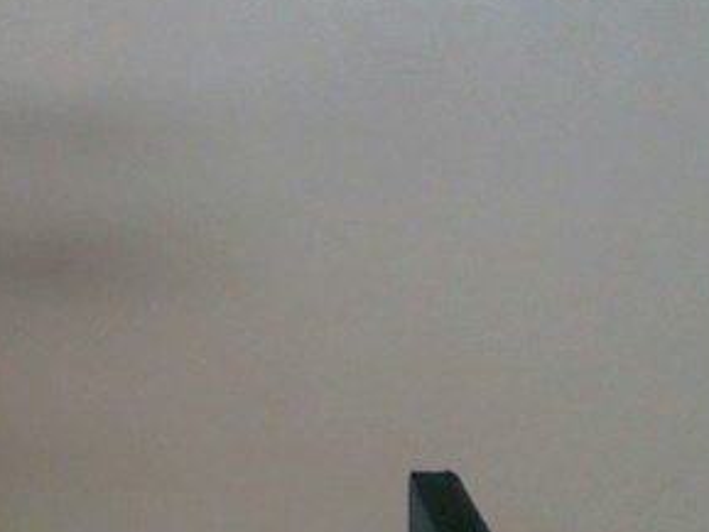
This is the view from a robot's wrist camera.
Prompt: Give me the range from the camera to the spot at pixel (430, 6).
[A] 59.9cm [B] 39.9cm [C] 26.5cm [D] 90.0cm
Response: A

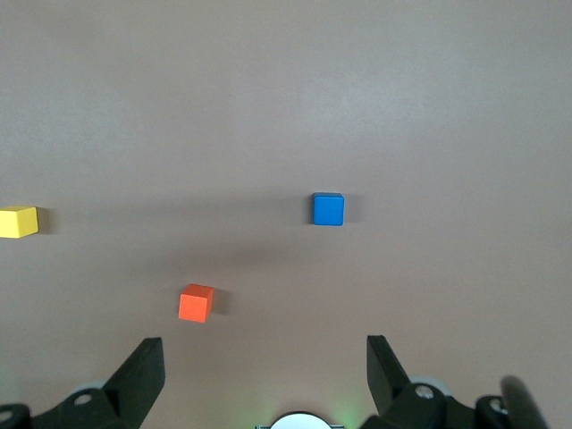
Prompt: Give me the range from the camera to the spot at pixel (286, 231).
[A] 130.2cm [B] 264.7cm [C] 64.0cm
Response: C

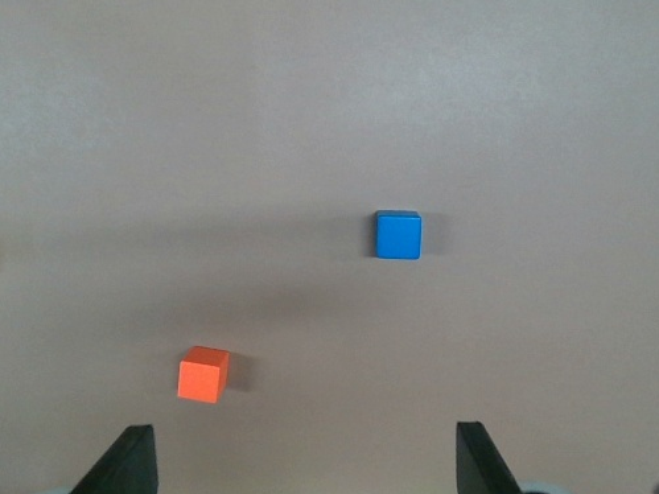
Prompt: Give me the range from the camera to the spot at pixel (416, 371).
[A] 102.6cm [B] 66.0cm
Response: B

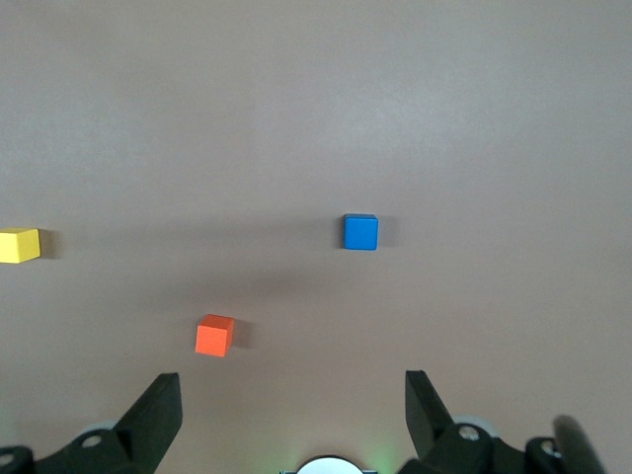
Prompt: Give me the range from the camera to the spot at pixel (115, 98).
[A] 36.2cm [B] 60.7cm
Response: B

